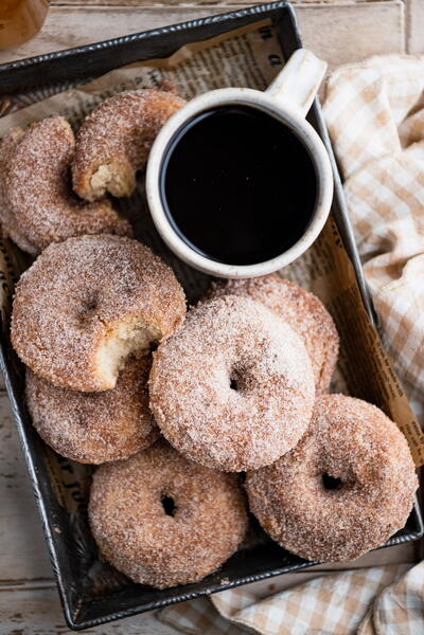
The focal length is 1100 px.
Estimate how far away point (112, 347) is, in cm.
56.1
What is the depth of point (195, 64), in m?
0.619
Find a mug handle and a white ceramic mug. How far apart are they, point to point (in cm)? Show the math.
Mug handle: at (298, 82), depth: about 54.1 cm
White ceramic mug: at (290, 116), depth: about 53.8 cm
Difference across the image: about 1.8 cm
Depth difference = 54.1 - 53.8 = 0.3 cm
Straight-line distance = sqrt(difference across the image^2 + depth difference^2) = sqrt(1.8^2 + 0.3^2) = 1.8 cm
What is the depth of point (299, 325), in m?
0.595
